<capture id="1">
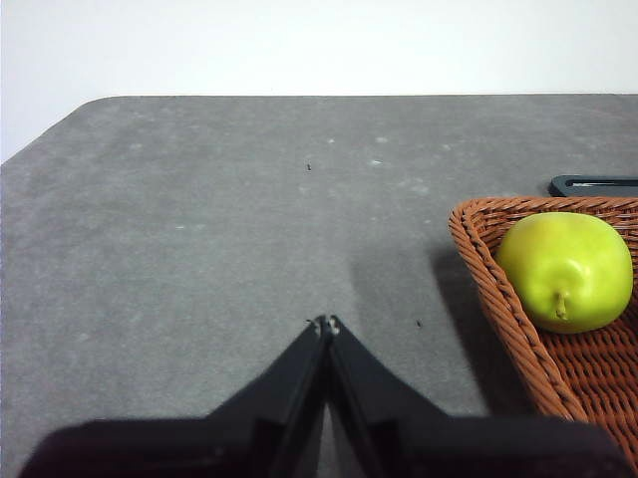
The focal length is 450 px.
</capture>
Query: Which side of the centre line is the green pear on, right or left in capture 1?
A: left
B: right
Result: B
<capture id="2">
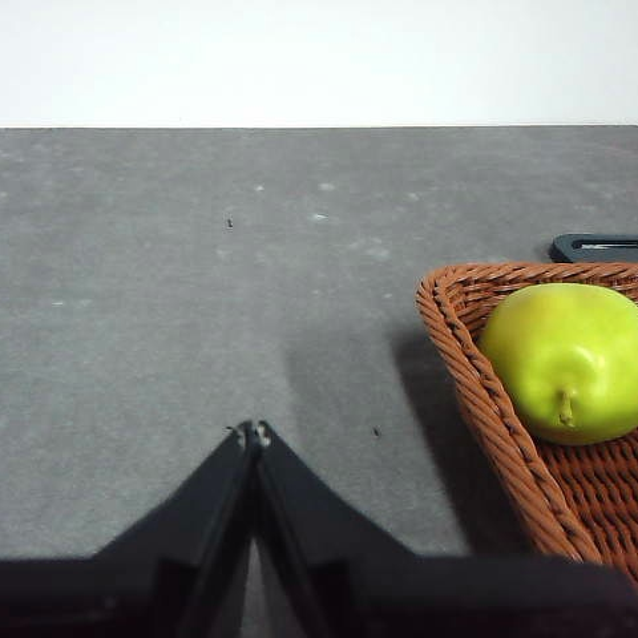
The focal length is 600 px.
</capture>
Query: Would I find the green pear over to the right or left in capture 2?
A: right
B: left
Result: A
